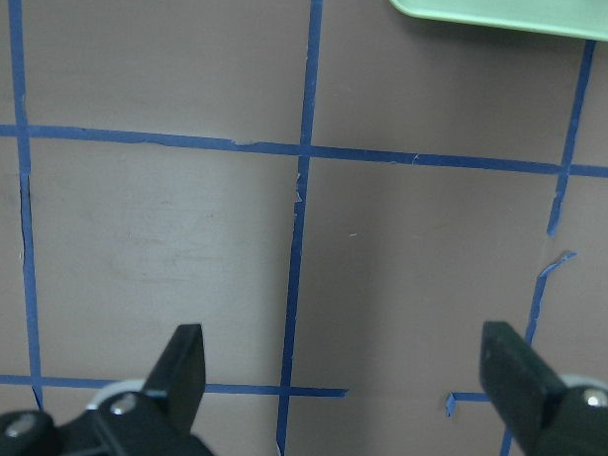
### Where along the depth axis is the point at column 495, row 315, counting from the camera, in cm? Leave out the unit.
45.4

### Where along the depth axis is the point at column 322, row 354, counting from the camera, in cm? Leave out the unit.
45.5

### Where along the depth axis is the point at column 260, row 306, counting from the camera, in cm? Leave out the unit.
43.9

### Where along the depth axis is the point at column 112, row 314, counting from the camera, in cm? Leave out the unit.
43.4

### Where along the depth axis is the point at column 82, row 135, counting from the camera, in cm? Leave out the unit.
39.4

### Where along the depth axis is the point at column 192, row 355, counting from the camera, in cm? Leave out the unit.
13.1

